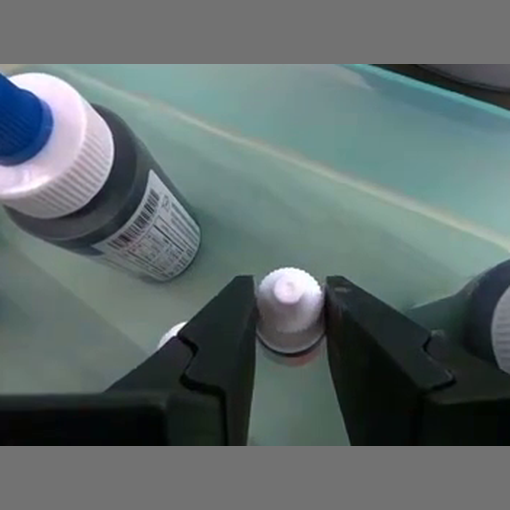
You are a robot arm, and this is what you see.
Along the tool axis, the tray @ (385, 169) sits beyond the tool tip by three inches.
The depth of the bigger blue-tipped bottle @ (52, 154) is three inches.
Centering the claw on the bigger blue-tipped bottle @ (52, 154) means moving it two inches left and one inch up.
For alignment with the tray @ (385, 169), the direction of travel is right.
